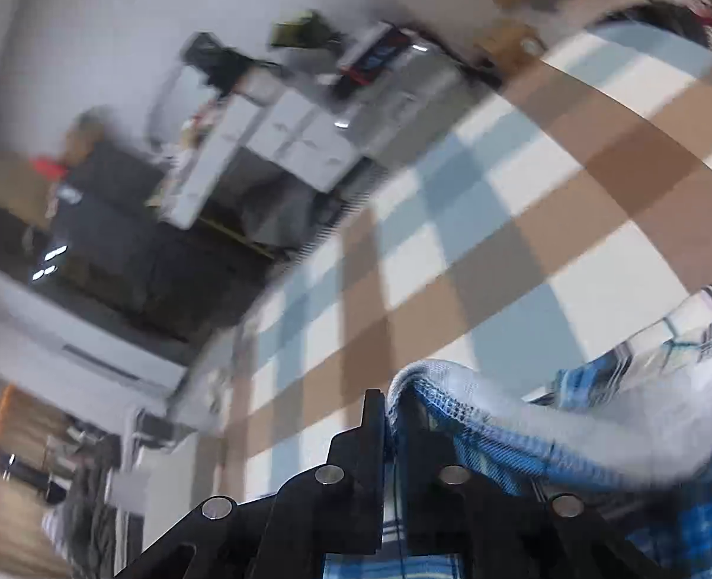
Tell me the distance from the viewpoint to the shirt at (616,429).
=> The shirt at (616,429) sits about 0.108 m away.
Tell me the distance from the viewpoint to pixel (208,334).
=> Pixel (208,334) sits about 2.259 m away.
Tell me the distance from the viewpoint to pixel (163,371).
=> Pixel (163,371) sits about 2.470 m away.
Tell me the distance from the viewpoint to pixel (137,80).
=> Pixel (137,80) sits about 1.459 m away.
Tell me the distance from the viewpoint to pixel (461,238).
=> Pixel (461,238) sits about 0.263 m away.
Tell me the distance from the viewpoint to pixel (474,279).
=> Pixel (474,279) sits about 0.235 m away.
